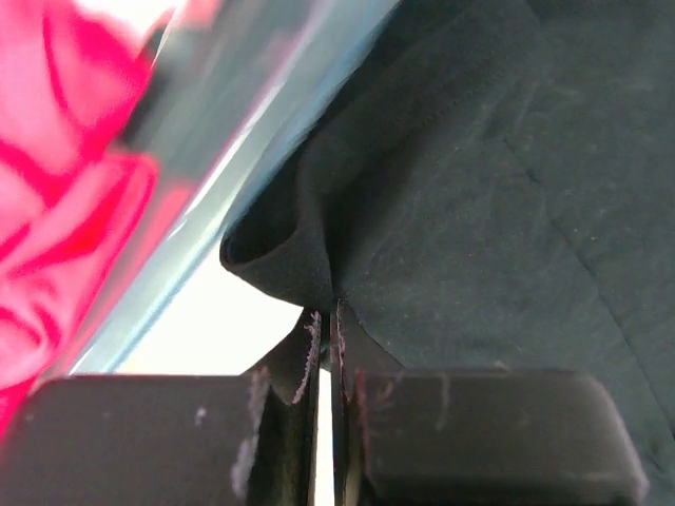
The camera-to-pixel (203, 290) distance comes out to 22.5 centimeters.
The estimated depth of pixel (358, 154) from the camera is 18.7 centimeters.
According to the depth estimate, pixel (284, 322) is 24.5 centimeters from the camera.
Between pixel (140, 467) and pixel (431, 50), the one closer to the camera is pixel (140, 467).
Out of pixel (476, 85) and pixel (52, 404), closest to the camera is pixel (52, 404).
